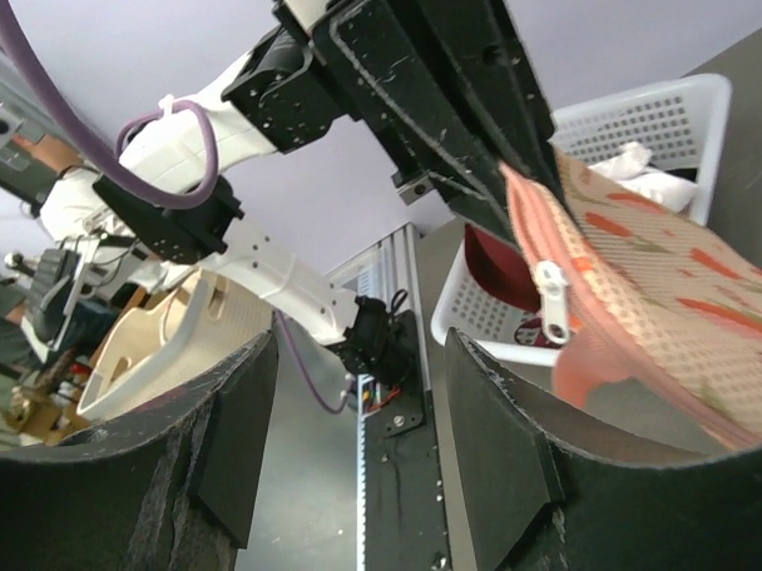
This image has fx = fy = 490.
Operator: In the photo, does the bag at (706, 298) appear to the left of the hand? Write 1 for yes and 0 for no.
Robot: 0
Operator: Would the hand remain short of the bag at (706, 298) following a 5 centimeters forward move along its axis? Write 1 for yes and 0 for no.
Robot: 0
